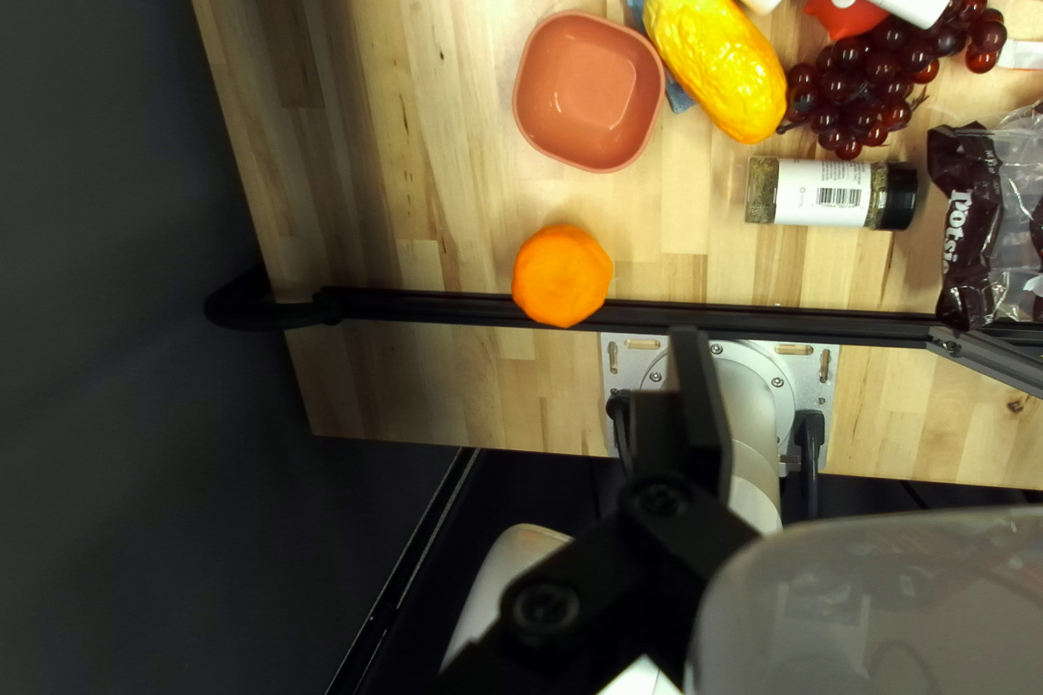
longest side of the spice jar @ (805, 193) = 4.2 inches
the spice jar @ (805, 193) grip opening = 1.6 inches
lens-to-spice jar @ (805, 193) distance = 18.6 inches
the shiny yellow fruit @ (717, 54) distance from lens = 17.2 inches
